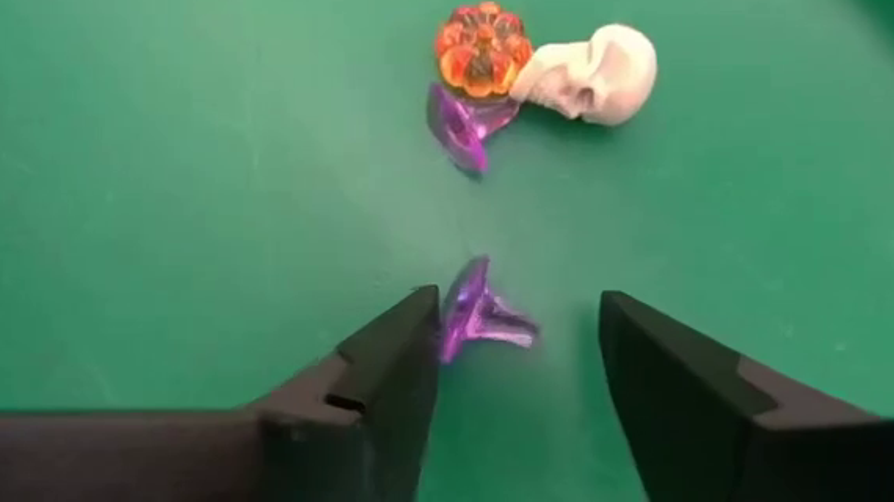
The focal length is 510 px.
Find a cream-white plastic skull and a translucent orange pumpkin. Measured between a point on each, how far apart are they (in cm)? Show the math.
Cream-white plastic skull: at (598, 74), depth ≈ 11.6 cm
Translucent orange pumpkin: at (483, 44), depth ≈ 12.6 cm
Gap in the image plane ≈ 2.8 cm
Depth gap = 12.6 − 11.6 = 1.0 cm
Distance = √(gap in the image plane² + depth gap²) = √(2.8² + 1.0²) = 3.0 cm
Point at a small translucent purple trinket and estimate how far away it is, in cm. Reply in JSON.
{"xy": [480, 316], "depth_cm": 11.4}
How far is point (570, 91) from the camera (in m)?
0.117
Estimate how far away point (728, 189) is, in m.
0.125
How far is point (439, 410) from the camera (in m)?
0.109
